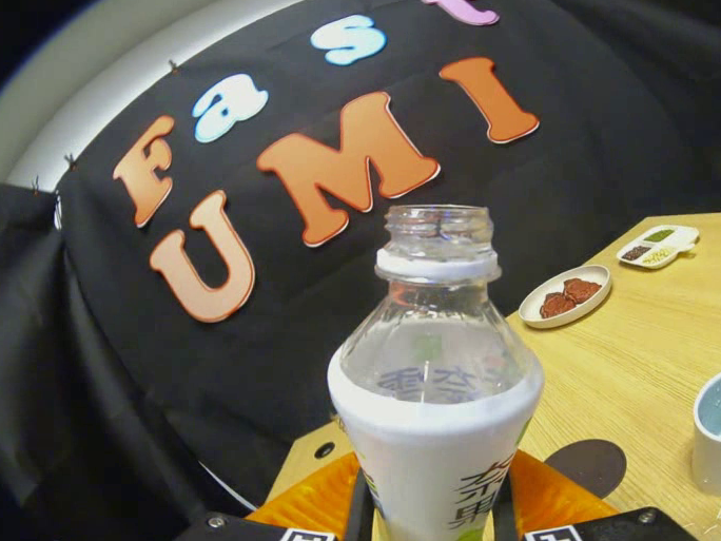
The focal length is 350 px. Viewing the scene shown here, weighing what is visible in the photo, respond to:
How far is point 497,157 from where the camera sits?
0.722 meters

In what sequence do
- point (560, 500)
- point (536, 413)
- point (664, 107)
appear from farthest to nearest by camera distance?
1. point (664, 107)
2. point (536, 413)
3. point (560, 500)

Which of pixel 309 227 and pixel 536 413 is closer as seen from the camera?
pixel 536 413

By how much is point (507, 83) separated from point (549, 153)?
0.815ft

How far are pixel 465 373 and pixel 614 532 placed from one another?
6.5 cm

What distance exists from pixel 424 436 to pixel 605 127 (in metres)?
1.015

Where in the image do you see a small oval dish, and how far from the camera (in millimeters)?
[564, 295], 562 millimeters

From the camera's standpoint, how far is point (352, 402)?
0.078 m

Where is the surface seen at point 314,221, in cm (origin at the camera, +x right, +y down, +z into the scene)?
(-10.5, -12.4, 76.3)

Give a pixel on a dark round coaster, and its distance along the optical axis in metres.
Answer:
[585, 465], 0.233 metres

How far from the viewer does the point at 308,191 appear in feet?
2.508

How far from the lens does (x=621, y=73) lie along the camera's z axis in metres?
0.666

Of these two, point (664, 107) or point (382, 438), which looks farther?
point (664, 107)

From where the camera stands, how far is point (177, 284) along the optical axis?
2.660 feet

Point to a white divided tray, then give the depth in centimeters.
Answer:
[657,246], 49.0 centimeters

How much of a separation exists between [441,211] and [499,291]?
2.313ft

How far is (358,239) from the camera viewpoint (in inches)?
29.66

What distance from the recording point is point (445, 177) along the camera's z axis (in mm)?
733

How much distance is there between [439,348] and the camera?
77 millimetres

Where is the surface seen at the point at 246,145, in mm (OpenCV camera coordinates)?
(-301, -361, 789)
